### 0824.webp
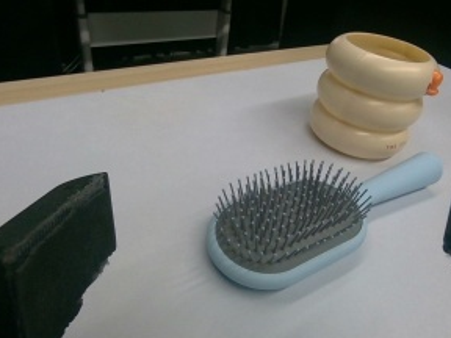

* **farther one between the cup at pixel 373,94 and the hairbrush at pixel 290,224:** the cup
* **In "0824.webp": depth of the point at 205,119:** 35.5cm
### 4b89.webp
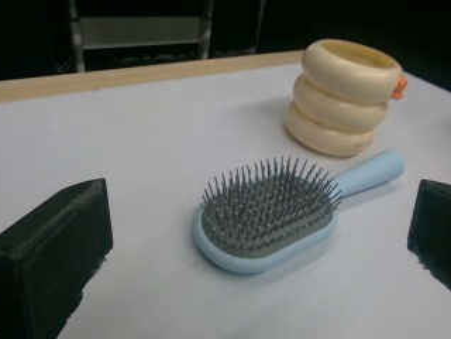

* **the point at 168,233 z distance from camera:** 22.0cm
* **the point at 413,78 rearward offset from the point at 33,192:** 40.7cm
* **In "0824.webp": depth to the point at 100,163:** 28.0cm
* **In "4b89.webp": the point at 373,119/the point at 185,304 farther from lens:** the point at 373,119
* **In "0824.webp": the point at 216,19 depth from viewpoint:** 188.3cm
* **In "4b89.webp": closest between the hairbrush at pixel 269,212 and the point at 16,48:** the hairbrush at pixel 269,212
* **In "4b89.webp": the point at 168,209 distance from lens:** 23.8cm
